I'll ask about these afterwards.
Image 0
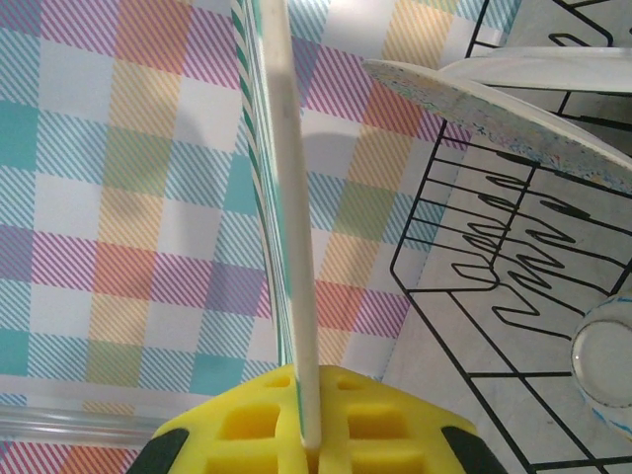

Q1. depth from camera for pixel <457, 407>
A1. 0.496 m

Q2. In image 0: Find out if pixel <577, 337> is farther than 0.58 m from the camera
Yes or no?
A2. No

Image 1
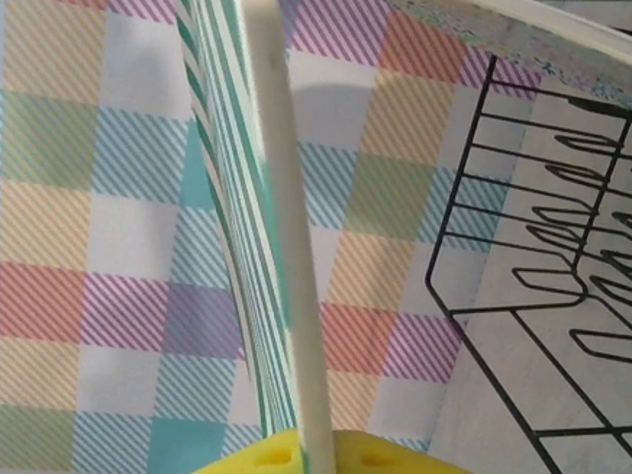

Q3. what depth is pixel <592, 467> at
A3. 0.422 m

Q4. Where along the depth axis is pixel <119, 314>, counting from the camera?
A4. 0.629 m

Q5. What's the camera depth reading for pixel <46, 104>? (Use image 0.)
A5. 0.516 m

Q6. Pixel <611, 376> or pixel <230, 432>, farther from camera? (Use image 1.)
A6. Pixel <230, 432>

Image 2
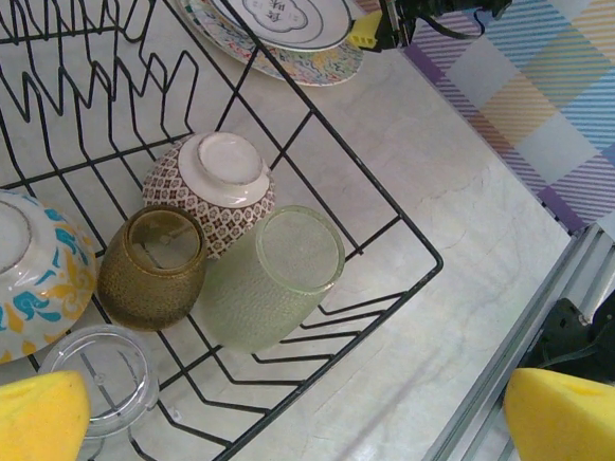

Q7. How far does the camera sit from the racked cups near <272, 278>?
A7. 0.232 m

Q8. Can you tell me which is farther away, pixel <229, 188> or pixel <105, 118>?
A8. Pixel <105, 118>

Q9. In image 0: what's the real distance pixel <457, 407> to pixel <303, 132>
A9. 0.432 m

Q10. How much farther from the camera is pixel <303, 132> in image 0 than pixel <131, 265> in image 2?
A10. 0.337 m

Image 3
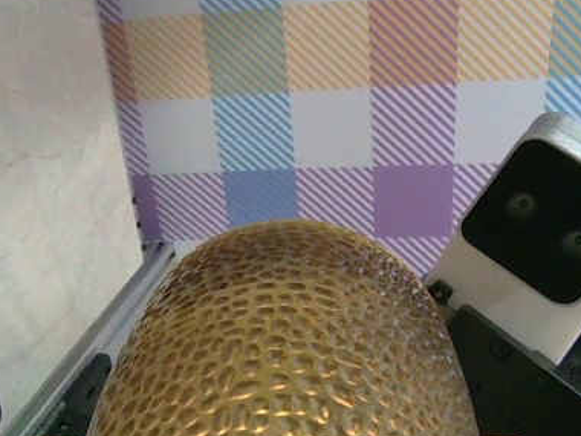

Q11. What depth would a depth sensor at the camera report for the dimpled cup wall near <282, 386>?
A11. 0.074 m

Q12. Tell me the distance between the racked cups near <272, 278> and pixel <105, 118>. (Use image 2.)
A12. 0.271 m

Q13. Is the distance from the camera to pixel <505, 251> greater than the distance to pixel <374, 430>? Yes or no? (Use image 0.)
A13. Yes

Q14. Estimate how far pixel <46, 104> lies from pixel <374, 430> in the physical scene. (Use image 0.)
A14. 0.616 m

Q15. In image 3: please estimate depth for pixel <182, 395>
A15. 0.075 m

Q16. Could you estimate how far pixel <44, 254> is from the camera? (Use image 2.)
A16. 0.244 m

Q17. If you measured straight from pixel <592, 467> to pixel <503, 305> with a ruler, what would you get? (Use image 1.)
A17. 0.194 m

